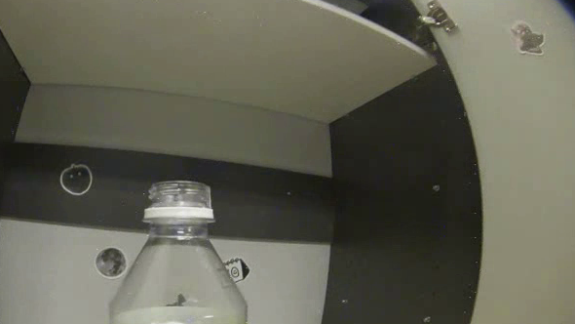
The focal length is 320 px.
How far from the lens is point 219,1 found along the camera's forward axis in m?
0.257

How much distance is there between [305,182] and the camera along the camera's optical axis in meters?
0.451

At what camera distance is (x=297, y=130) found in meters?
0.471

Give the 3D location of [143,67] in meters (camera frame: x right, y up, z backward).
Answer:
(-0.162, 0.138, -0.337)

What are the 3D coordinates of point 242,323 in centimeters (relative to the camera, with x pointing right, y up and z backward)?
(-1.3, -6.7, -10.1)

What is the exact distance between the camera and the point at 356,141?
0.453 metres

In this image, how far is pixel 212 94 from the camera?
414 millimetres

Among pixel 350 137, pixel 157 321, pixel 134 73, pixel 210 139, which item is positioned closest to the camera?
pixel 157 321

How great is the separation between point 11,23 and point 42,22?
0.037 m

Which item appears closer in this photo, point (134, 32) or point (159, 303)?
point (159, 303)

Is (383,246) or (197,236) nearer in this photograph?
(197,236)

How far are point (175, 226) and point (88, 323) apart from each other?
307mm

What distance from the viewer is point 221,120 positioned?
16.38 inches

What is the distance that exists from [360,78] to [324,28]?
10.6cm

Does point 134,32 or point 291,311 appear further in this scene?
point 291,311

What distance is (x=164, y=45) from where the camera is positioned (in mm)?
307

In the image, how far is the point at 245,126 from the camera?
1.412 feet

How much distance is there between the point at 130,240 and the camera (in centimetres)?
31.9

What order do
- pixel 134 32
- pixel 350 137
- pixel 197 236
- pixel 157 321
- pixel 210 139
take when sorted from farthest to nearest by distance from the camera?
pixel 350 137 > pixel 210 139 > pixel 134 32 > pixel 197 236 > pixel 157 321

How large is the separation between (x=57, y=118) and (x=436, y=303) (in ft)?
1.647

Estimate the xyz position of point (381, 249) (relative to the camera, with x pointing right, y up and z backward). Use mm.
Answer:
(123, -114, -365)

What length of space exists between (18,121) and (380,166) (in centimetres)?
47.2

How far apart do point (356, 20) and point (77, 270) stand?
1.455 feet
